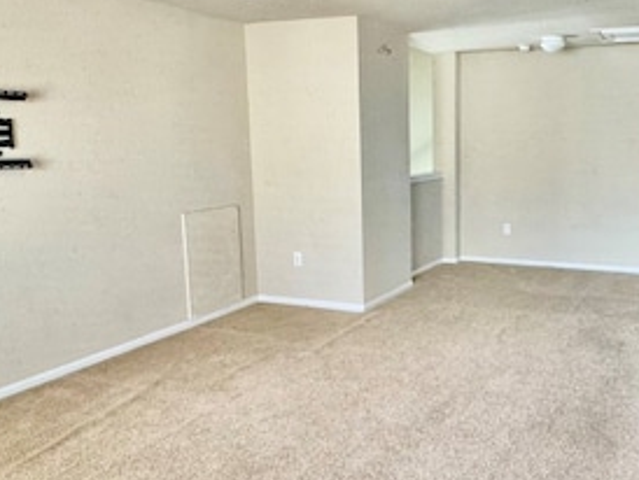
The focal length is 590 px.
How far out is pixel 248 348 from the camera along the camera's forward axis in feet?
13.7

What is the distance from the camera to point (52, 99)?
149 inches

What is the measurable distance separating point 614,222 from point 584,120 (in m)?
1.09

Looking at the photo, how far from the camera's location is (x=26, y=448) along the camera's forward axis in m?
3.11

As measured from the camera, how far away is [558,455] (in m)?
2.41

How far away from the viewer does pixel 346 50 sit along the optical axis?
4.45 meters

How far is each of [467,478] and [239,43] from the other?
3758 mm

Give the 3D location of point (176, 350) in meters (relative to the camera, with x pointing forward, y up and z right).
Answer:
(4.24, -0.71, -0.83)

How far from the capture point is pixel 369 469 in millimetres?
2527

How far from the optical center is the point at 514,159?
586 cm

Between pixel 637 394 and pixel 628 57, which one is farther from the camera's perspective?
pixel 628 57

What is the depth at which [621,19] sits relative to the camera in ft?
13.0

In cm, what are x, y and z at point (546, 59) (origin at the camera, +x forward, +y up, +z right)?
(549, 185, 233)

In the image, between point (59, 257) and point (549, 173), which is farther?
point (549, 173)

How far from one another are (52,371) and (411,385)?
6.85 ft

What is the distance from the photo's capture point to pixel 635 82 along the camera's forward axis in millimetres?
5027

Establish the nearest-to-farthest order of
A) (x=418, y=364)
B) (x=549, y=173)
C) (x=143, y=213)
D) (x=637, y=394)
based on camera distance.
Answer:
(x=637, y=394) → (x=418, y=364) → (x=143, y=213) → (x=549, y=173)

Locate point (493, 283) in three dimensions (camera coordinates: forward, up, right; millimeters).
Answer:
(5324, -403, 1688)

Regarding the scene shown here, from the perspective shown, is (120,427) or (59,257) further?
(59,257)

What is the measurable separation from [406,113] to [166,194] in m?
2.05

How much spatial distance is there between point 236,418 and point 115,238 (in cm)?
161

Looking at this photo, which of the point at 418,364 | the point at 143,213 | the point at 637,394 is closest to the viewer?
the point at 637,394

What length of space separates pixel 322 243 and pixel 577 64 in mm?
3094
